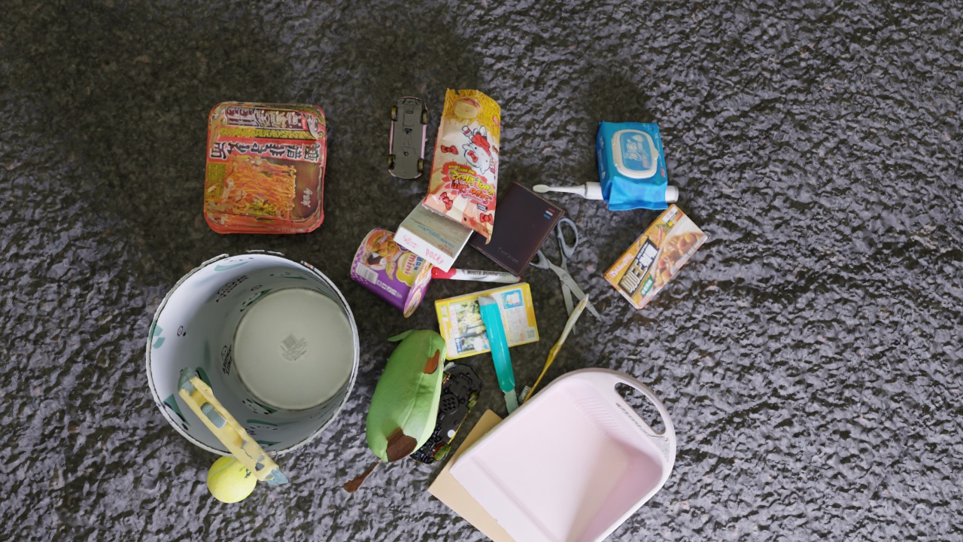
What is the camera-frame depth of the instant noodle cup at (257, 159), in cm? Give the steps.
Opposite edges: (264, 103), (264, 234)
Real size parallel to the image plane ≈ 18.6 cm
Size in the image = 234 - 103 = 131 px
Focal length ≈ 690 px
Depth = focal length · real size / size in the image = 690 · 18.6 / 131 = 98.0 cm
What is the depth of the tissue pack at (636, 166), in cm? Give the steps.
Opposite edges: (631, 122), (631, 209)
Real size parallel to the image plane ≈ 12.9 cm
Size in the image = 209 - 122 = 87 px
Depth = focal length · real size / size in the image = 690 · 12.9 / 87 = 102.3 cm
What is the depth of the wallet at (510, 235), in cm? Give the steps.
Opposite edges: (538, 194), (492, 260)
Real size parallel to the image plane ≈ 12.0 cm
Size in the image = √((538 - 492)² + (260 - 194)²) = 80 px
Depth = focal length · real size / size in the image = 690 · 12.0 / 80 = 103.5 cm
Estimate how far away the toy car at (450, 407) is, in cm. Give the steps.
Opposite edges: (467, 365), (429, 464)
Real size parallel to the image plane ≈ 15.3 cm
Size in the image = √((467 - 429)² + (464 - 365)²) = 106 px
Depth = focal length · real size / size in the image = 690 · 15.3 / 106 = 99.6 cm
